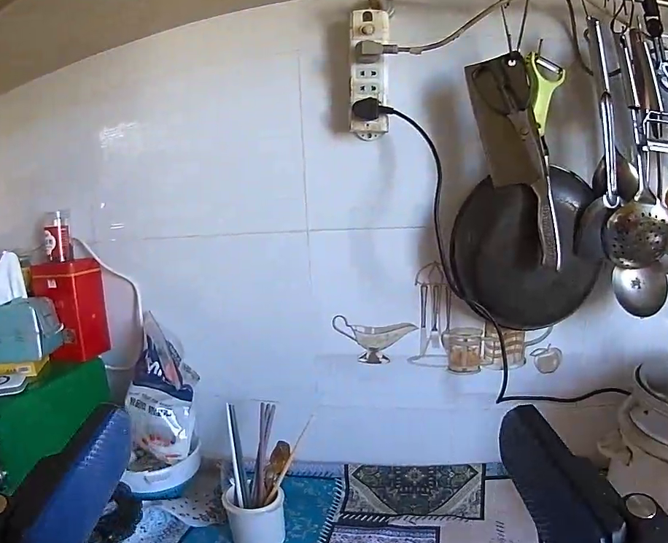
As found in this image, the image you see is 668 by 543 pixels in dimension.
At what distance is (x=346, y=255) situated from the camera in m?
0.699

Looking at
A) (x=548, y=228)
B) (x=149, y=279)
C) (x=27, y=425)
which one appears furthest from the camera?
(x=149, y=279)

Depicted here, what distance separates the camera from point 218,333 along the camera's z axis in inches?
30.20

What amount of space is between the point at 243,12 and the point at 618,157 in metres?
0.627

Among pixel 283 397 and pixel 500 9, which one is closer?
pixel 500 9

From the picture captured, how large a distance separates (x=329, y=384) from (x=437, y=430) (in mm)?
200

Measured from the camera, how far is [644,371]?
52.8cm

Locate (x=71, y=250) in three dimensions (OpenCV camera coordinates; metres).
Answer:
(-0.516, -0.044, 0.778)

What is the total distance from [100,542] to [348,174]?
0.703 metres

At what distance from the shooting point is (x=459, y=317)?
0.676 meters

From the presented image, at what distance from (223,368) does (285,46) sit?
0.563 meters

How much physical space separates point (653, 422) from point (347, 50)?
2.279 feet

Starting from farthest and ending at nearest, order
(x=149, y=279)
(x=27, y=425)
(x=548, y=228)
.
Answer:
(x=149, y=279) → (x=27, y=425) → (x=548, y=228)

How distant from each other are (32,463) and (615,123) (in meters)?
1.016

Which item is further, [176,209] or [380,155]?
[176,209]

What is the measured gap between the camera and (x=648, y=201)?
0.488 meters

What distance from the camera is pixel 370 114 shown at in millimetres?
616

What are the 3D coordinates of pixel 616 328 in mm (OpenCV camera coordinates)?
(460, 89, 622)

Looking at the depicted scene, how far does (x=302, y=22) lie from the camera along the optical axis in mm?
649

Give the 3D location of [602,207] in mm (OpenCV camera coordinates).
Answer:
(360, -87, 522)

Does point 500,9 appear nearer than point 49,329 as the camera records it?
Yes

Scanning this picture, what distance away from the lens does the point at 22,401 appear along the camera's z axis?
0.562 m

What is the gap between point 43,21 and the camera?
0.529m
